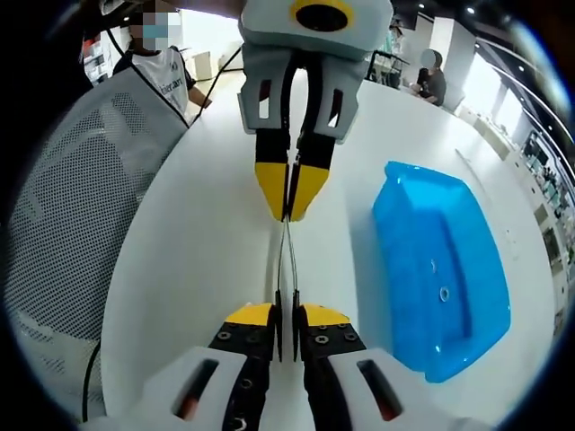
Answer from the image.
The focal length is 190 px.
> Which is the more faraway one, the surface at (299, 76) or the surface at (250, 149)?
The surface at (299, 76).
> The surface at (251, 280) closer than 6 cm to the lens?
No.
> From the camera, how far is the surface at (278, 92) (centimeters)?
Approx. 10.0 cm.
